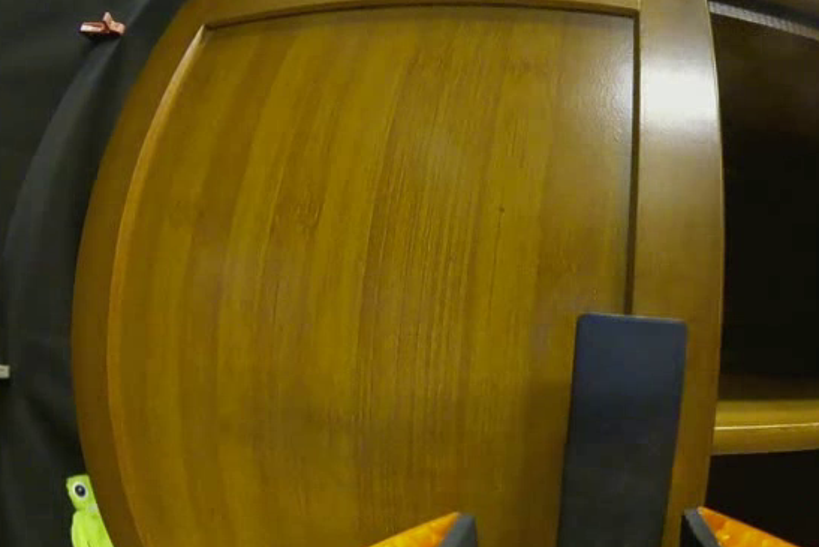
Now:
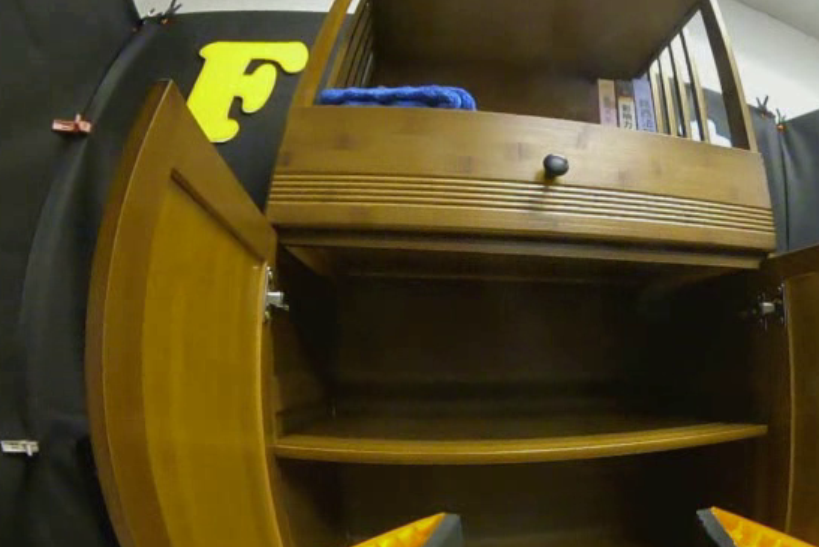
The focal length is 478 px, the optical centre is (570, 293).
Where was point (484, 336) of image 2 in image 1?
hidden
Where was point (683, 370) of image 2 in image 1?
out of view
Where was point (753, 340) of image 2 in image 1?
out of view
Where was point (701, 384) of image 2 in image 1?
out of view
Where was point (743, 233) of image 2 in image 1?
out of view
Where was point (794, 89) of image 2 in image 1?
out of view
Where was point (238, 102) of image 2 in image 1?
out of view
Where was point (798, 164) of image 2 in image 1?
out of view
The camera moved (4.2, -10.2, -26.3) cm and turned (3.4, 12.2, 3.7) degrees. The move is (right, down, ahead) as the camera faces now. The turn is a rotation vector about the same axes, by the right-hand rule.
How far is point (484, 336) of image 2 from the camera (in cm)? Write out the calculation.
In image 1: hidden, so can't triangulate
Depth by eye ~ 75.2 cm
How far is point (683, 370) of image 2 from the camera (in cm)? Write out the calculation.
In image 1: out of view, so can't triangulate
Depth by eye ~ 70.5 cm
